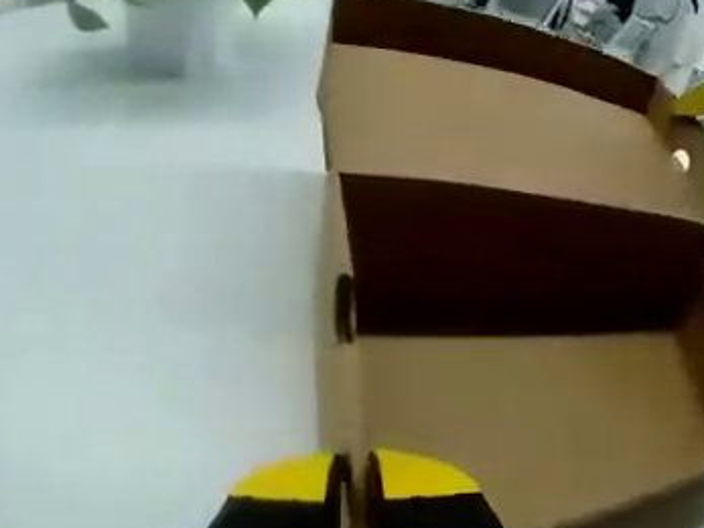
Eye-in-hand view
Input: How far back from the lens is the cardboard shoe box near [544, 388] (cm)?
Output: 21.0 cm
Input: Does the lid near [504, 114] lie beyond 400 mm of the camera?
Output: No
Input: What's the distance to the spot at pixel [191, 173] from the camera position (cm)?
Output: 32.0 cm
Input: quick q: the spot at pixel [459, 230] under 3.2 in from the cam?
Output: No
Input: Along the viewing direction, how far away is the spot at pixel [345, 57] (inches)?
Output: 10.5 in
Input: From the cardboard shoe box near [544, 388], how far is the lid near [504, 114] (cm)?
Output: 16.9 cm
